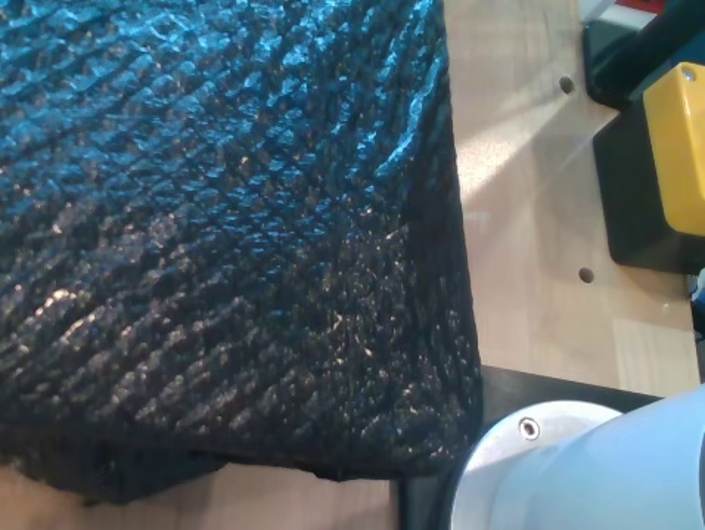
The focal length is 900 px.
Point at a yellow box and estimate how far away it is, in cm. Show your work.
Location: (677, 127)
Edges: (674, 68), (674, 229)
Size in the image = 229 - 68 = 161 px
Physical size ≈ 6.6 cm
Distance = focal length · physical size / size in the image = 900 · 6.6 / 161 = 36.9 cm
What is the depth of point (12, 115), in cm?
24.0
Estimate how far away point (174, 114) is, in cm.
25.4
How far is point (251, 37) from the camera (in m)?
0.275
